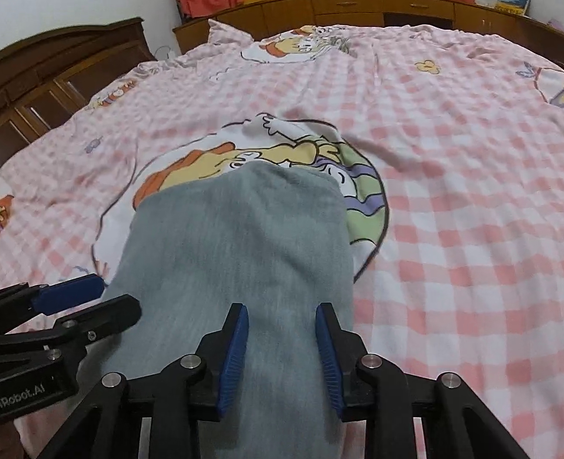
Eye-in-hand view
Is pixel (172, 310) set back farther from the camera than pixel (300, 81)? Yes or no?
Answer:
No
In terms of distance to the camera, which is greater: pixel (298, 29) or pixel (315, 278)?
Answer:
Pixel (298, 29)
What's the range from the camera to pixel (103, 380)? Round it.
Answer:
2 inches
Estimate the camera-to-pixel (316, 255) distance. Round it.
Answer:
5 inches
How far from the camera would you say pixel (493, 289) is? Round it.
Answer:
5 inches
